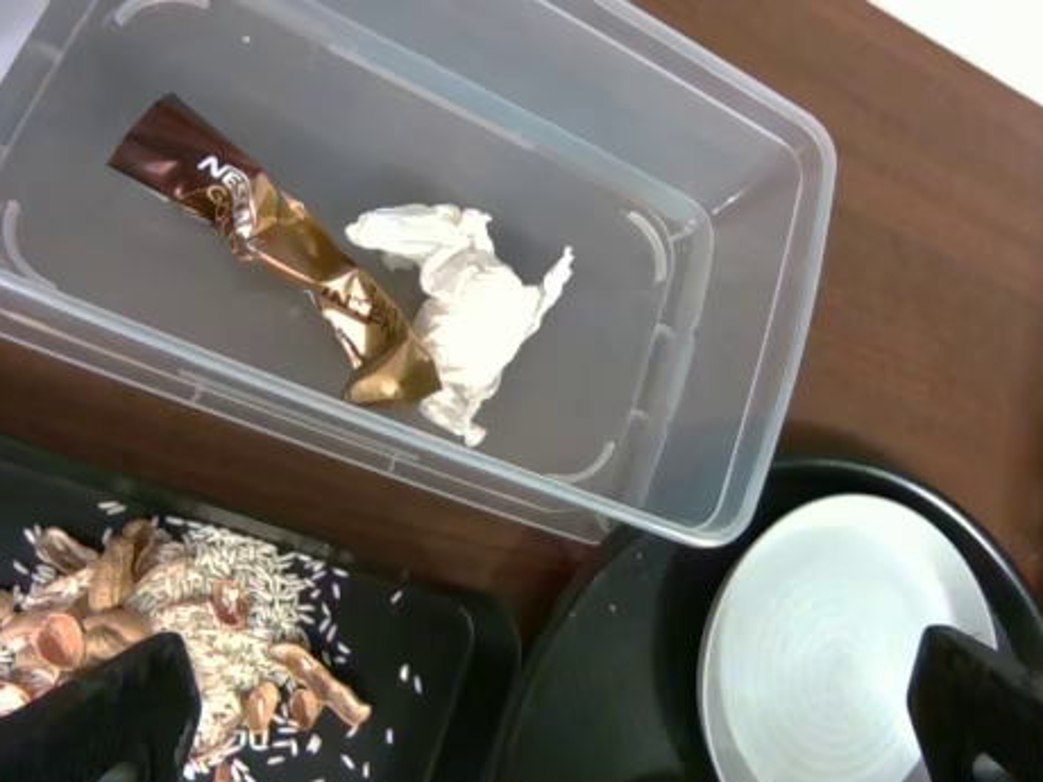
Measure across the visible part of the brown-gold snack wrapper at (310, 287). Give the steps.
Physical span ≈ 14.5 cm
Opposite edges: (140, 119), (421, 397)
Apparent span = sqrt((421 - 140)^2 + (397 - 119)^2) = 395 px
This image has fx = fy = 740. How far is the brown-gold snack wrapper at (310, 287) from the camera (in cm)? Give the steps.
Depth = focal length * physical span / apparent span = 740 * 14.5 / 395 = 27.2 cm
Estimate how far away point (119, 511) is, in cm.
28.7
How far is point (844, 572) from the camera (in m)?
0.399
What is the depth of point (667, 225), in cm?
39.0
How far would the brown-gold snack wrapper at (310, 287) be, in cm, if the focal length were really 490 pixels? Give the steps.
Depth = focal length * physical span / apparent span = 490 * 14.5 / 395 = 18.0 cm
